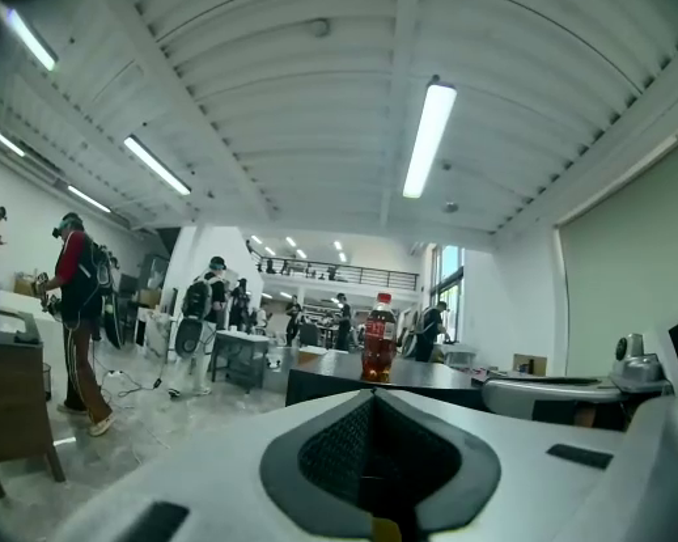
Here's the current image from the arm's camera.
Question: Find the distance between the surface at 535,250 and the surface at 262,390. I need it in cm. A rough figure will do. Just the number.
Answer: 416

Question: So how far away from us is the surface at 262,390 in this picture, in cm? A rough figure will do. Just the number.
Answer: 248

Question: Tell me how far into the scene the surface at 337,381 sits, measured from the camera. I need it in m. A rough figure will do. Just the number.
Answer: 0.28

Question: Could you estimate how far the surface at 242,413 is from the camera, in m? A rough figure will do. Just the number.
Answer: 1.74

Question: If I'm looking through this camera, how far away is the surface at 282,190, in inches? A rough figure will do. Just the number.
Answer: 110

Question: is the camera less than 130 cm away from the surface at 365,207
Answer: no

